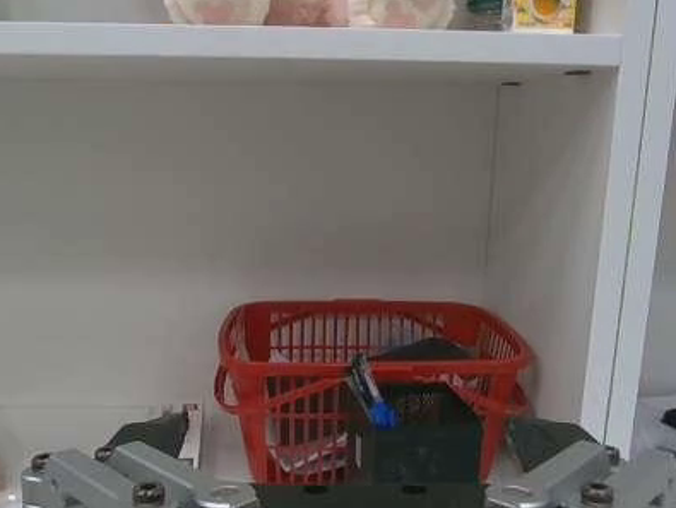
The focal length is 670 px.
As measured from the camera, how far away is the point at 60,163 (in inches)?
24.68

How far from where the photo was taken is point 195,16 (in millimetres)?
423

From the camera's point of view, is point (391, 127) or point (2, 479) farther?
point (391, 127)

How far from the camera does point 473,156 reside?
659 mm

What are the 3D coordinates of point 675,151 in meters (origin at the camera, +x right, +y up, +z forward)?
(0.334, 0.102, 0.675)

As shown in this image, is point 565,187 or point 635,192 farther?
point 565,187

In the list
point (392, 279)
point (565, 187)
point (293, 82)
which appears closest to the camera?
point (565, 187)

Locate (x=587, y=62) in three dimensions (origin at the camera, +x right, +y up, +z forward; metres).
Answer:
(0.151, 0.116, 0.412)

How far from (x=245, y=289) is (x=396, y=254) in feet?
0.51

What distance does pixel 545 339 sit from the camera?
1.735 feet

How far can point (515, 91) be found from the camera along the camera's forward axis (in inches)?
23.76

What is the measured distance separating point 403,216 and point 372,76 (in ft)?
0.59

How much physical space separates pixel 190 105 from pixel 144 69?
0.14 metres

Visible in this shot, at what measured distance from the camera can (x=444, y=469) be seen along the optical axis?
0.42m

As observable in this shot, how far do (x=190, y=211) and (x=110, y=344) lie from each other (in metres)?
0.16

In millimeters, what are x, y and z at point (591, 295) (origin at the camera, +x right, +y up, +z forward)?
(167, -27, 448)

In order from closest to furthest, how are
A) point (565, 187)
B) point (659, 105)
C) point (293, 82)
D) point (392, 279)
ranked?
point (659, 105) → point (565, 187) → point (293, 82) → point (392, 279)

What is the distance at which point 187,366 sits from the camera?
67.7 cm

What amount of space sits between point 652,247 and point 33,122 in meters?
0.53

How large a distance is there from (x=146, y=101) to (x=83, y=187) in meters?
0.10

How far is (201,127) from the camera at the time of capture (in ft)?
2.07

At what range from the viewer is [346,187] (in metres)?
0.65

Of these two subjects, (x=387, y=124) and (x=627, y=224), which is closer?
(x=627, y=224)
